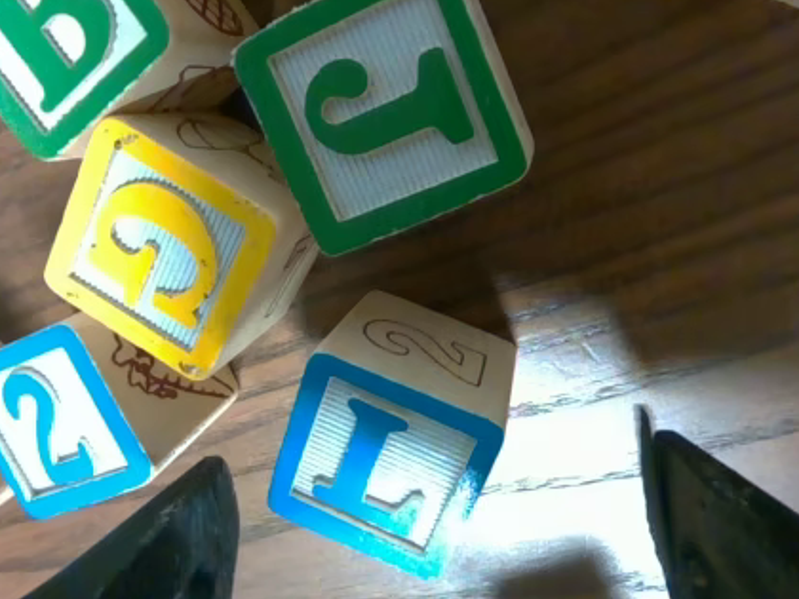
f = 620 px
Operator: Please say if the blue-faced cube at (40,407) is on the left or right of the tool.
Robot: left
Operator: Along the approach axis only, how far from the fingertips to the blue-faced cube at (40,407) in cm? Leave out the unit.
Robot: 1.0
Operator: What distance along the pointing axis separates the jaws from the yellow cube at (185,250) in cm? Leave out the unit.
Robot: 1.0
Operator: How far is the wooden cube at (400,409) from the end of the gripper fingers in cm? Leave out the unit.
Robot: 1.8
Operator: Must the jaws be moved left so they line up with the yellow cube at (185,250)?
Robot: yes
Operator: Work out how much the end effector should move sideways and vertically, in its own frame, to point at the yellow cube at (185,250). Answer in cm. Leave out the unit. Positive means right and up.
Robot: [-3.4, 3.7]
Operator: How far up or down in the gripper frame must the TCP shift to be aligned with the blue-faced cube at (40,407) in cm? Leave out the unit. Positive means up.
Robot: 0.9
